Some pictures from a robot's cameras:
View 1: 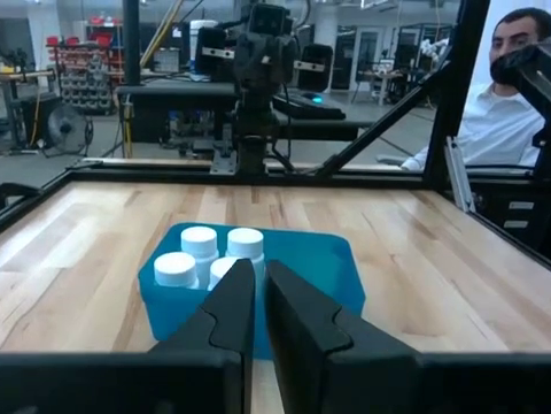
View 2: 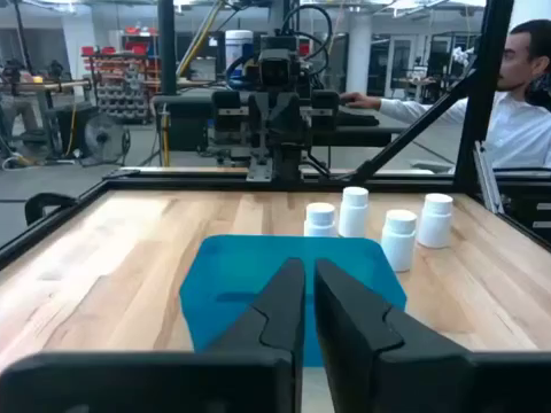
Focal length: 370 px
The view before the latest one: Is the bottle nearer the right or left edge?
Left
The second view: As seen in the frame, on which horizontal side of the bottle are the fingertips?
Left
